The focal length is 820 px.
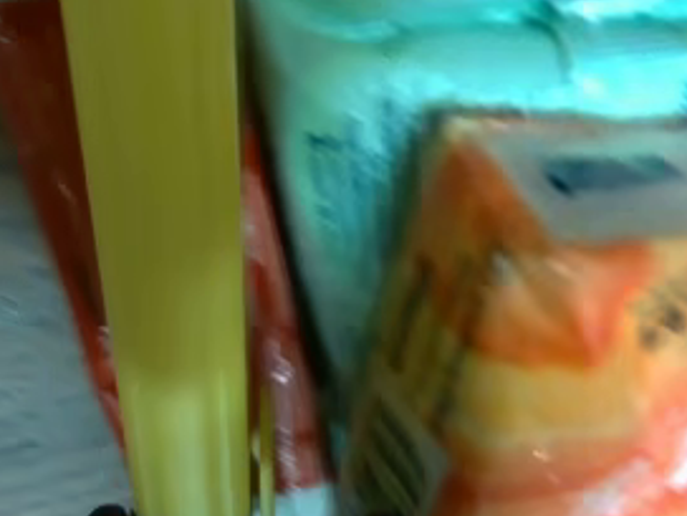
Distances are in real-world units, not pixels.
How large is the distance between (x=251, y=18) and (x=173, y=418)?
0.133 feet

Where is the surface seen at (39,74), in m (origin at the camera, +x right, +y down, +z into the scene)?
(-0.031, -0.019, 0.080)

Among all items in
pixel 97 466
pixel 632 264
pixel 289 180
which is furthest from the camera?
pixel 97 466

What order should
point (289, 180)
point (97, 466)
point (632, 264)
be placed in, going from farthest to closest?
point (97, 466) → point (289, 180) → point (632, 264)

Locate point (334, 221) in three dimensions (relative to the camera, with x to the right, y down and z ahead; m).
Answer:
(-0.001, -0.004, 0.090)

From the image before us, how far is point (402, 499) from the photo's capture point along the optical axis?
87mm

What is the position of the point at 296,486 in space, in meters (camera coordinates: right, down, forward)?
(-0.007, 0.033, 0.119)

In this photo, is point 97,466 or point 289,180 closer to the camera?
point 289,180

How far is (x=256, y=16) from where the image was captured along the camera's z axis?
0.082 metres

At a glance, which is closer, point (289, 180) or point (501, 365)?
point (501, 365)

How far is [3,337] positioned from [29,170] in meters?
0.033

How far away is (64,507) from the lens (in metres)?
0.129

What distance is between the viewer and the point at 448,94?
82 millimetres

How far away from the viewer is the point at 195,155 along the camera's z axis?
0.066 m

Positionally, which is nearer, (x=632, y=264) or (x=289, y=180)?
(x=632, y=264)

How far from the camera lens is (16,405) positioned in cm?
11.7

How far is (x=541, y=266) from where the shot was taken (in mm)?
64

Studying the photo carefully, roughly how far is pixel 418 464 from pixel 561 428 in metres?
0.016

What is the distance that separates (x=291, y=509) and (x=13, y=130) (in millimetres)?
68

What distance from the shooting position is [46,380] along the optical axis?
0.381 ft

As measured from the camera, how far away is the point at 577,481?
77mm
